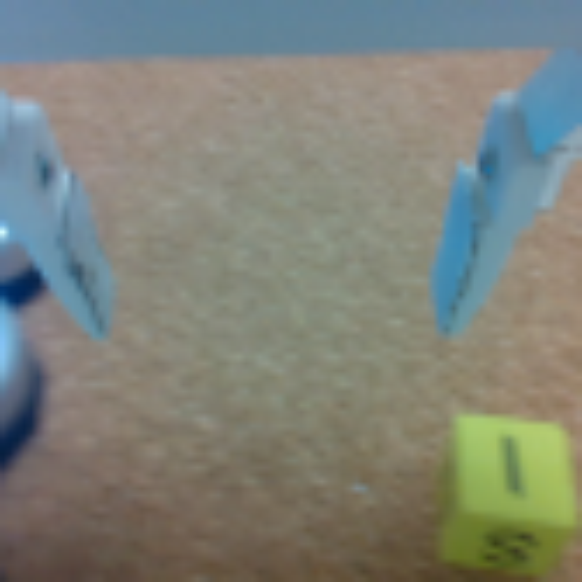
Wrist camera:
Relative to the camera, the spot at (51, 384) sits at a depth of 11 inches.
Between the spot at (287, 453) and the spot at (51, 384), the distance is 4 inches.
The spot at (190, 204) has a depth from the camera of 14 inches.
